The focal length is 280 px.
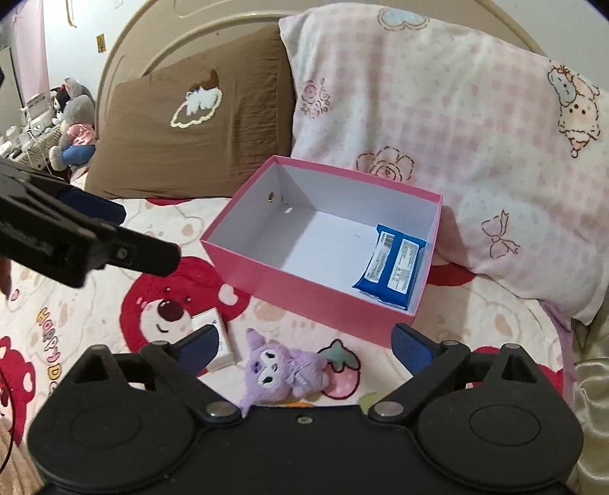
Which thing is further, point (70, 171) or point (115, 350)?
point (70, 171)

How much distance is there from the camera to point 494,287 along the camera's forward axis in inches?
15.23

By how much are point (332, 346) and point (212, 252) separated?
0.676 ft

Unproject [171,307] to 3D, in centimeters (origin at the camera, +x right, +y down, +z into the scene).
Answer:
(-21.3, 6.9, 42.7)

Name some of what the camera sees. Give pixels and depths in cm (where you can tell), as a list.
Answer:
- pink box (311, 301): 34.6 cm
- small white pack (207, 319)
- purple plush toy (281, 371): 32.3 cm
- blue snack packet (394, 265): 41.2 cm

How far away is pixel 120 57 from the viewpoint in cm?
59.9

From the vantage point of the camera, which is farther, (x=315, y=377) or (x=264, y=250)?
(x=264, y=250)

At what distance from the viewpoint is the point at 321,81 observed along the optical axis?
1.283ft

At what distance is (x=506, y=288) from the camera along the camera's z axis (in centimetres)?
38.0

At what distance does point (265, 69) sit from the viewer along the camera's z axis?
1.421ft

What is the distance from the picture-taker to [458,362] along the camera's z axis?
0.247 feet

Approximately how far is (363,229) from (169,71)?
630mm

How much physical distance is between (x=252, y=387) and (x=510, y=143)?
478 millimetres

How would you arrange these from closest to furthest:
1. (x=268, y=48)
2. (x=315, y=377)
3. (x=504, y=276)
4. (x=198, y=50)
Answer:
(x=315, y=377) → (x=504, y=276) → (x=268, y=48) → (x=198, y=50)

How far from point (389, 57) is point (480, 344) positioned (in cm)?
43.8

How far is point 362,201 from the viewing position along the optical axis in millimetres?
451

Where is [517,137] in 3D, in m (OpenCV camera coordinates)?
(0.303, -0.179, 0.283)

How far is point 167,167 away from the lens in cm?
55.7
